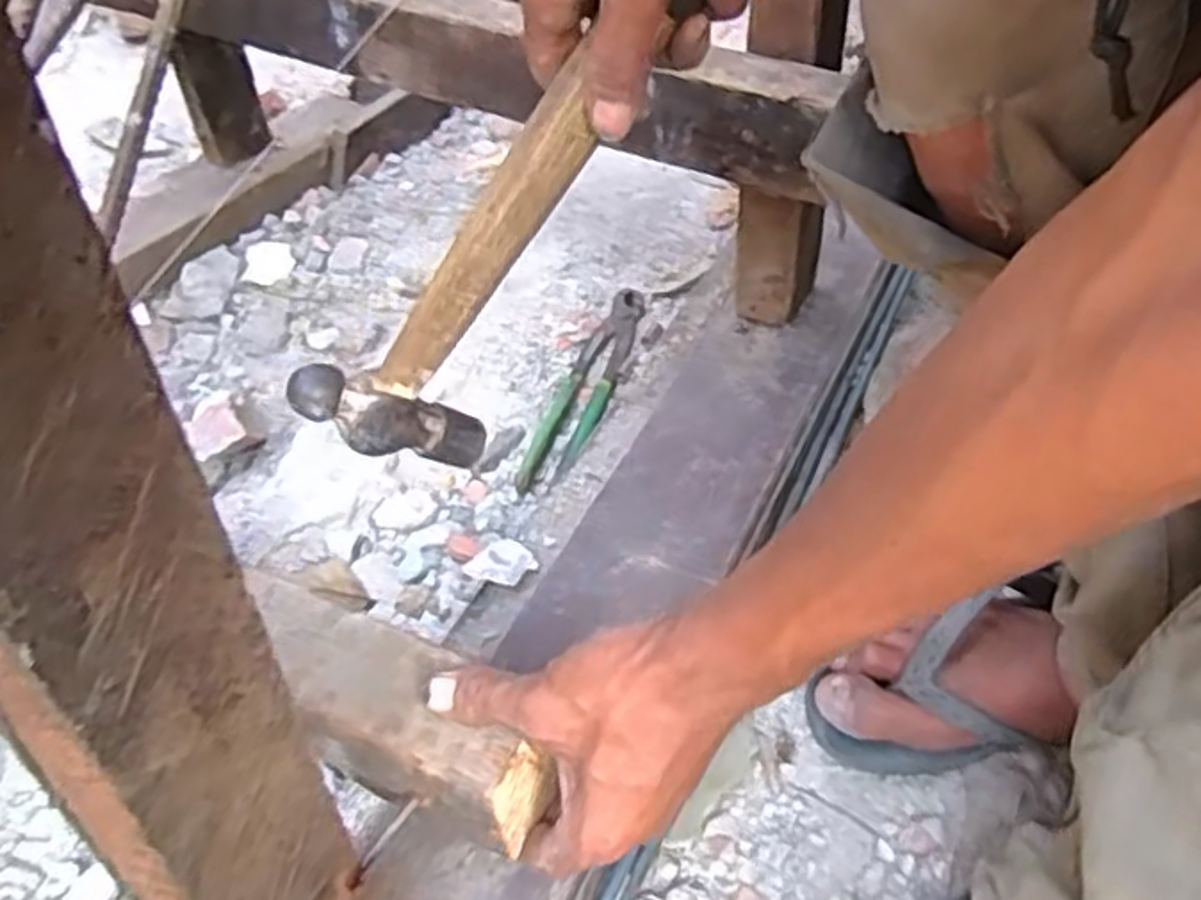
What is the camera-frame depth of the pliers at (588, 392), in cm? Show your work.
Opposite edges: (634, 290), (525, 496)
Real size parallel to the image plane: about 18.6 cm
Size in pixels = sqrt((634 - 525)^2 + (496 - 290)^2) = 233 px
Focal length: about 990 px
Distance = focal length * real size / size in pixels = 990 * 18.6 / 233 = 79.0 cm
